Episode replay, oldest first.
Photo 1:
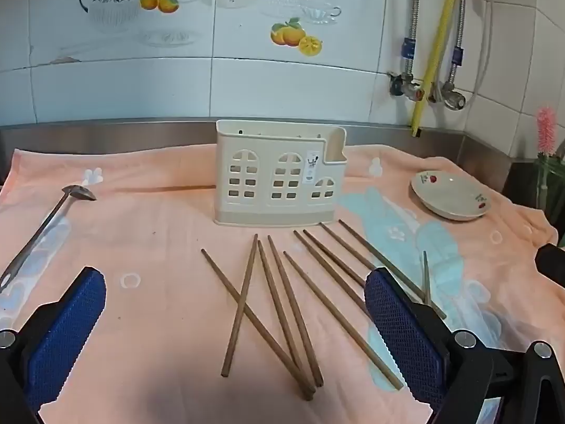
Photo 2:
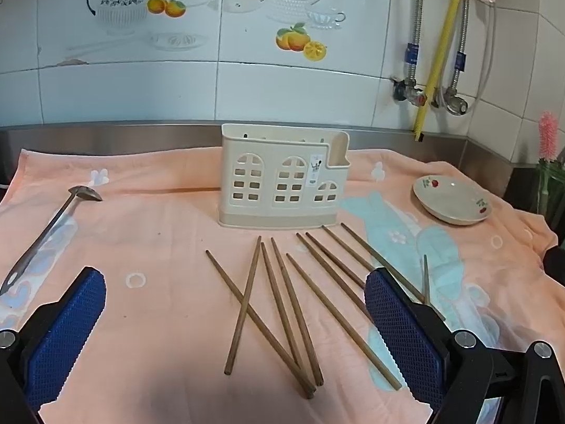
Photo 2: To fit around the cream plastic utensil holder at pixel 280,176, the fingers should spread 7.5 inches.
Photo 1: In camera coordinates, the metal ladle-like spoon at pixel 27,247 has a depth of 14.2 inches.
